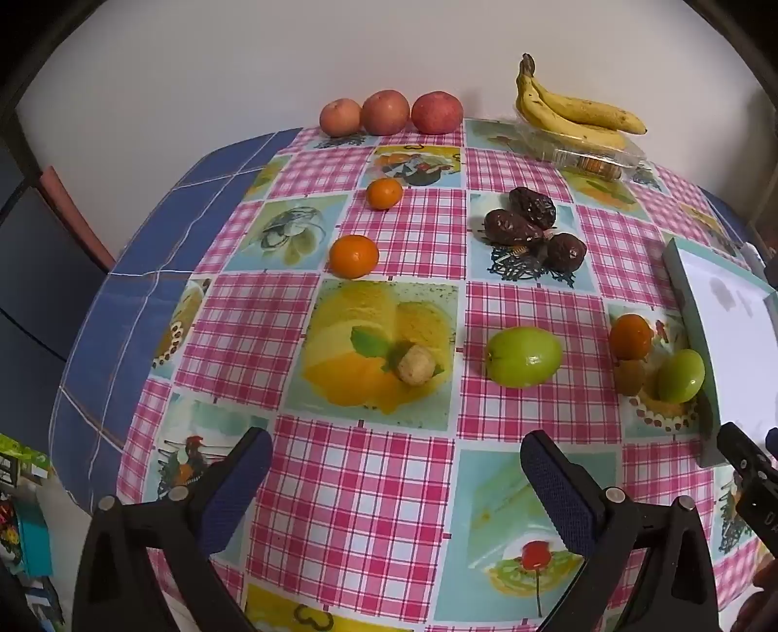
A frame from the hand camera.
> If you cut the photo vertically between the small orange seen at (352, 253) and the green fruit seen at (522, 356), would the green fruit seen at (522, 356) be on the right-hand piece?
yes
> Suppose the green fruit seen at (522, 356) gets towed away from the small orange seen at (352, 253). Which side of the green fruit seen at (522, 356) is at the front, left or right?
right
